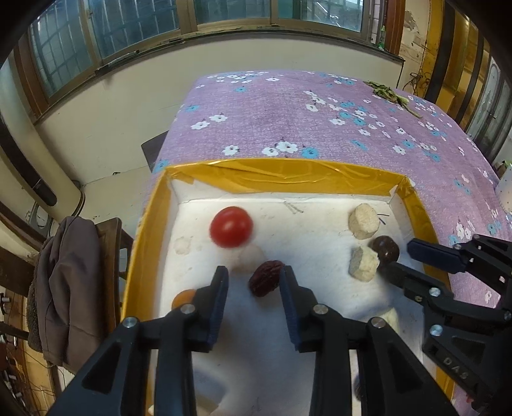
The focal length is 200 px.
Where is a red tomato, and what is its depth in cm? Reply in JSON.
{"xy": [230, 226], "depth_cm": 13.4}
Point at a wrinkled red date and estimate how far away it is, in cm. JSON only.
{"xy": [266, 278], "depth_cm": 12.5}
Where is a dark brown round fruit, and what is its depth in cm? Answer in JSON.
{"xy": [386, 249], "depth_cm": 13.0}
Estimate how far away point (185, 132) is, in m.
0.249
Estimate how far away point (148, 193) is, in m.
0.193
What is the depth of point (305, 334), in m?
0.067
